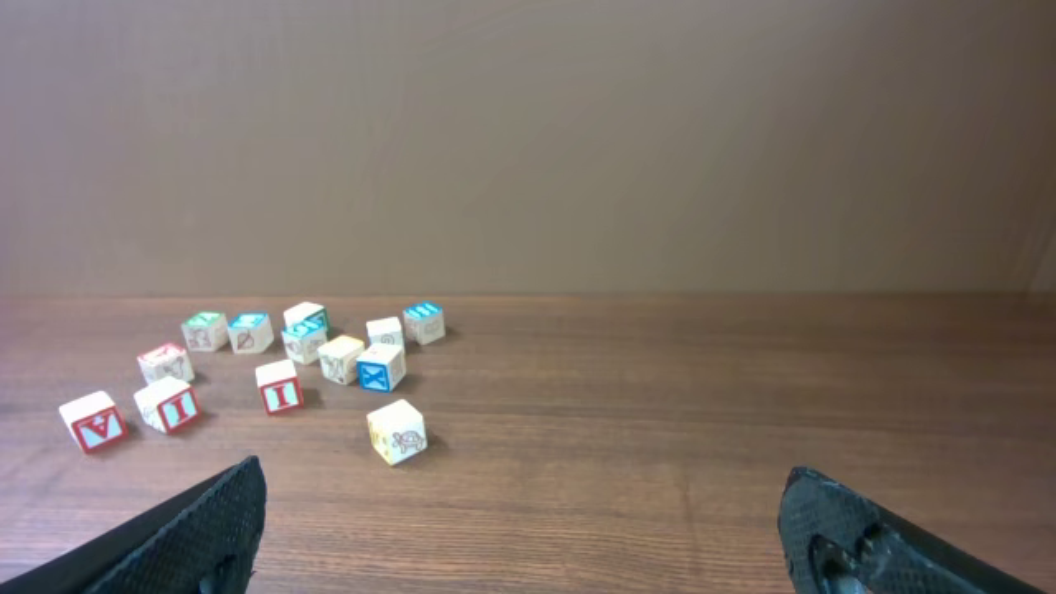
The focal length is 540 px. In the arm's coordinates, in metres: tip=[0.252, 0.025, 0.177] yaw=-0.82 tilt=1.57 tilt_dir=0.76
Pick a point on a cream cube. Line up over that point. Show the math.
Cream cube: at (396, 433)
Going straight down, the gripper lands: below the picture
Error right in the picture ≈ -0.094 m
Error up in the picture ≈ 0.225 m
Picture right, in the arm's axes = (cos(yaw), sin(yaw)) = (cos(-0.82), sin(-0.82)) = (0.682, -0.731)
Picture up, in the arm's axes = (-sin(yaw), cos(yaw)) = (0.731, 0.682)
Move = error right × picture right + error up × picture up = -0.094 × (0.682, -0.731) + 0.225 × (0.731, 0.682) = (0.100, 0.222) m
Goal = tip + move = (0.252, 0.025) + (0.100, 0.222) = (0.352, 0.247) m
Length of the move = √(0.100² + 0.222²) = 0.243 m
Already lined up (within 0.02 m)? 0.243 ≥ 0.02, so no
